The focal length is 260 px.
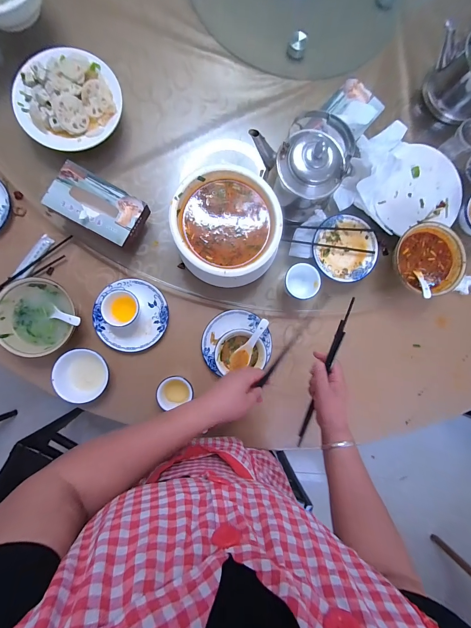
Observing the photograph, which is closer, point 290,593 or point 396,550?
point 290,593

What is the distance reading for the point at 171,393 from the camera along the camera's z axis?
0.581m

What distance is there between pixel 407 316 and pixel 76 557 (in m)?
0.762

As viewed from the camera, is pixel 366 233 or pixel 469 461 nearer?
pixel 366 233

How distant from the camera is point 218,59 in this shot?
25.27 inches

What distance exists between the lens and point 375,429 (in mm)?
675

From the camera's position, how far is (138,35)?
0.649 meters

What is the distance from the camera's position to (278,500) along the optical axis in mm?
278

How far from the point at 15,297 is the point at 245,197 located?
1.711ft

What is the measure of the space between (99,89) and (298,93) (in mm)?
463

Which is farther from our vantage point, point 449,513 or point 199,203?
point 449,513

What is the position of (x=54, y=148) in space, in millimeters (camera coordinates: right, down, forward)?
(-387, -354, 564)

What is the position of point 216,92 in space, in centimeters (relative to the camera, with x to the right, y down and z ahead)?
(-4.6, -54.5, 65.0)

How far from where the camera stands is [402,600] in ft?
0.674

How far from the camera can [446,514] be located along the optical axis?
1469 millimetres

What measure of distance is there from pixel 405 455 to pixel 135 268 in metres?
1.857

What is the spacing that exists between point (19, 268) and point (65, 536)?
0.567 meters

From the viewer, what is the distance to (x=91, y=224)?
0.532 metres

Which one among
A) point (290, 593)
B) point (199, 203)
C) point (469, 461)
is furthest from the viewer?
point (469, 461)

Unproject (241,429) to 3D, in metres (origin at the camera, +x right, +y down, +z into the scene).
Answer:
(0.015, 0.271, 0.618)

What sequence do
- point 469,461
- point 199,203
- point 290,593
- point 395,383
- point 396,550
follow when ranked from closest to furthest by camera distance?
point 290,593 → point 396,550 → point 199,203 → point 395,383 → point 469,461

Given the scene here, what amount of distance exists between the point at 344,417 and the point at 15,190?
0.827 meters

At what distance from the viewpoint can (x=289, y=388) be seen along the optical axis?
24.74 inches
